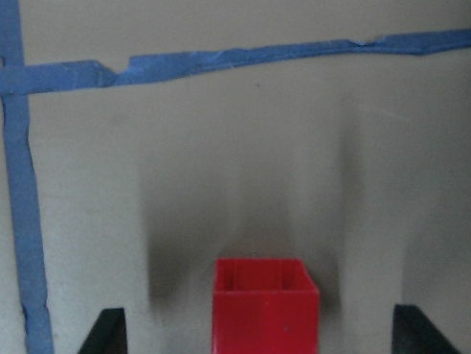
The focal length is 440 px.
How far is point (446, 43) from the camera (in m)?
0.155
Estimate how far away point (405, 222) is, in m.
0.159
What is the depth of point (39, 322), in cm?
16.2
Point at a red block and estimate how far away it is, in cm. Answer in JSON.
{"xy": [265, 319], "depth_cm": 12.9}
